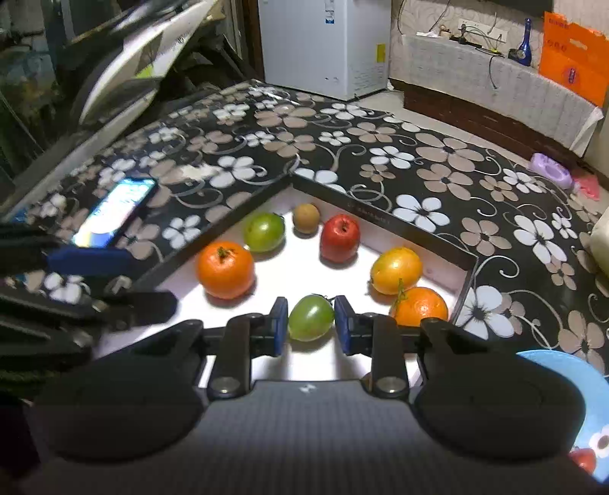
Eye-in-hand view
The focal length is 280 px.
Which has the lower depth value, the spot at pixel (x=350, y=280) or the spot at pixel (x=427, y=357)? Tell me briefly.
Answer: The spot at pixel (x=427, y=357), by the look of it.
Find which of the spot at pixel (x=252, y=26) and the spot at pixel (x=463, y=128) lies farther from the camera. Tell me briefly.
Answer: Looks like the spot at pixel (x=252, y=26).
Identify the one closer to the camera: the spot at pixel (x=307, y=12) or the spot at pixel (x=327, y=179). Tell me briefly.
Answer: Closer: the spot at pixel (x=327, y=179)
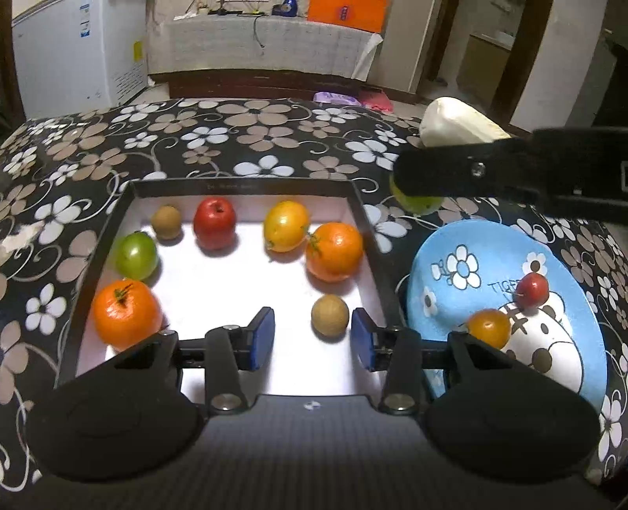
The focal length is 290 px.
Which has the lower depth value, the spot at pixel (x=186, y=35) or the spot at pixel (x=498, y=371)? Tell me briefly.
Answer: The spot at pixel (x=498, y=371), by the look of it.
Find which of the spot at pixel (x=397, y=32) and the spot at pixel (x=119, y=181) lies farther from the camera. Tell me briefly.
Answer: Looks like the spot at pixel (x=397, y=32).
Identify the one closer to the camera: the spot at pixel (x=255, y=243) or the spot at pixel (x=190, y=42). Tell me briefly.
Answer: Closer: the spot at pixel (x=255, y=243)
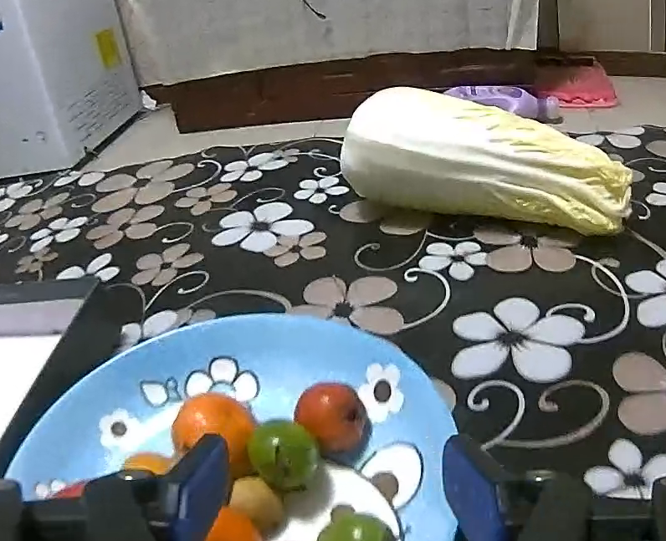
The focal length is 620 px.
Which has the lower depth value, the spot at pixel (x=31, y=260) or the spot at pixel (x=429, y=521)? Tell me briefly.
Answer: The spot at pixel (x=429, y=521), by the look of it.
Find which of the spot at pixel (x=94, y=246) and the spot at pixel (x=457, y=60) lies farther from the camera. Tell me briefly.
Answer: Looks like the spot at pixel (x=457, y=60).
Identify the one closer to the camera: the spot at pixel (x=103, y=462) or the spot at pixel (x=222, y=10). Tell me briefly.
Answer: Closer: the spot at pixel (x=103, y=462)
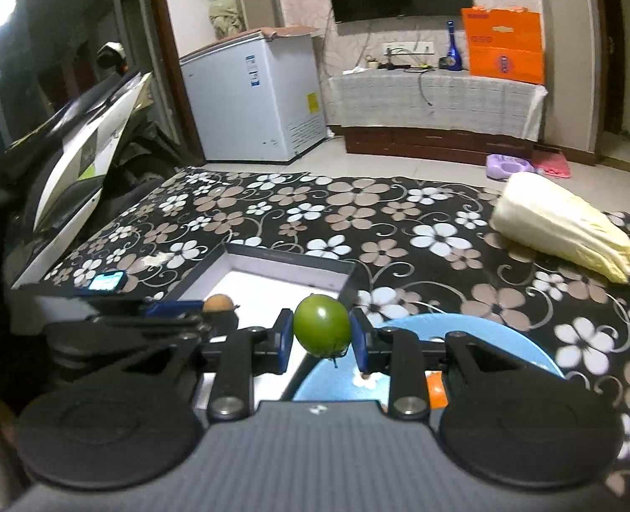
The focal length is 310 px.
Which has the lower depth value, the spot at pixel (x=464, y=232) or the spot at pixel (x=520, y=13)? Tell me briefly.
Answer: The spot at pixel (x=464, y=232), by the look of it.
Find which of the spot at pixel (x=315, y=5) and the spot at pixel (x=118, y=227) lies farther from the camera. Tell me briefly.
Answer: Looks like the spot at pixel (x=315, y=5).
Identify the one closer to the camera: the spot at pixel (x=307, y=149) or the spot at pixel (x=394, y=390). Tell me briefly.
Answer: Closer: the spot at pixel (x=394, y=390)
